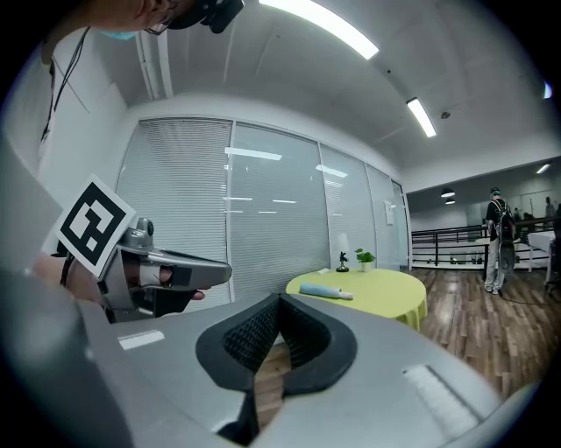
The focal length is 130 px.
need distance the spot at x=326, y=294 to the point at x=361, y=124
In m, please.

3.44 m

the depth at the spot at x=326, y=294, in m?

0.70 m

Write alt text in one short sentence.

Fisheye view from a gripper of a room with a cloth-covered table, blinds behind glass panels and a person standing in the background.

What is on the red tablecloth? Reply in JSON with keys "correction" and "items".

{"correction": "The tablecloth is yellow-green, not red.", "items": ["light blue cylindrical object", "small potted plant", "small lamp-like object with a dark base"]}

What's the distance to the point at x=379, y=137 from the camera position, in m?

2.53 m

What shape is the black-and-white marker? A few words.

Square, tilted like a diamond

